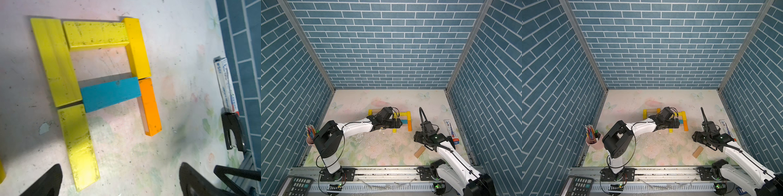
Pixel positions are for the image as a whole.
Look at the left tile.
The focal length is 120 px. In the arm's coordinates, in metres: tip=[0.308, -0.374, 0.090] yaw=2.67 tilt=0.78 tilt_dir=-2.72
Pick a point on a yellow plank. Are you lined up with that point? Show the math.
Yellow plank: at (81, 145)
Going straight down, the gripper lands at: (94, 146)
Gap right in the image ≈ -0.015 m
Gap up in the image ≈ 0.003 m
Image right, in the arm's axes = (cos(yaw), sin(yaw)) = (cos(2.67), sin(2.67)) = (-0.891, 0.454)
Image up, in the arm's axes = (-sin(yaw), cos(yaw)) = (-0.454, -0.891)
Move = gap right × image right + gap up × image up = -0.015 × (-0.891, 0.454) + 0.003 × (-0.454, -0.891) = (0.012, -0.009) m
Goal = tip + move = (0.308, -0.374) + (0.012, -0.009) = (0.320, -0.383) m
Length of the move = √(0.012² + (-0.009)²) = 0.015 m
Lined up (within 0.02 m)? 0.015 < 0.02, so yes
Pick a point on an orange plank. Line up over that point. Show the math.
Orange plank: at (150, 106)
Going straight down, the gripper lands at: (94, 146)
Gap right in the image ≈ 0.095 m
Gap up in the image ≈ 0.046 m
Image right, in the arm's axes = (cos(yaw), sin(yaw)) = (cos(2.67), sin(2.67)) = (-0.891, 0.454)
Image up, in the arm's axes = (-sin(yaw), cos(yaw)) = (-0.454, -0.891)
Move = gap right × image right + gap up × image up = 0.095 × (-0.891, 0.454) + 0.046 × (-0.454, -0.891) = (-0.106, 0.002) m
Goal = tip + move = (0.308, -0.374) + (-0.106, 0.002) = (0.202, -0.372) m
Length of the move = √((-0.106)² + 0.002²) = 0.106 m
Lined up before the move (within 0.02 m)? 0.106 ≥ 0.02, so no
